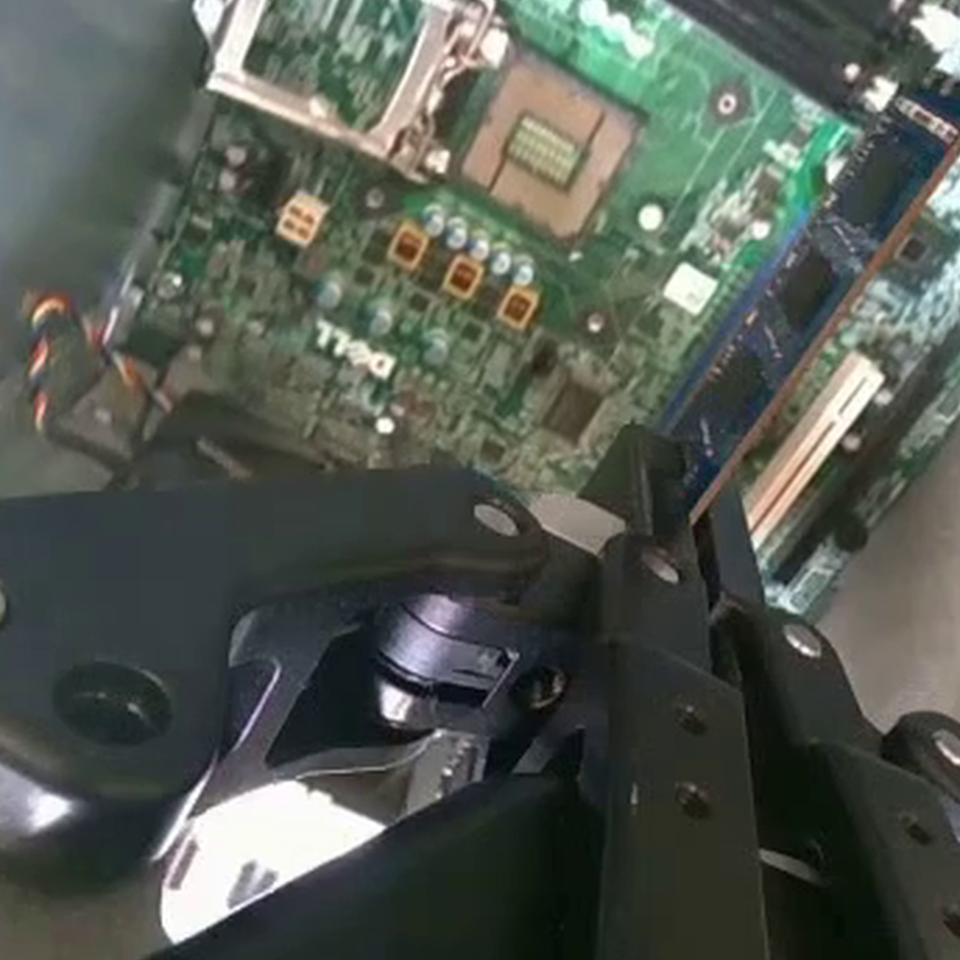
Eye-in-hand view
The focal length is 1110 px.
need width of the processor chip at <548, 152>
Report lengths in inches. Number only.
1.5
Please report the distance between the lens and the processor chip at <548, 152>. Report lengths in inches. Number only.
12.5
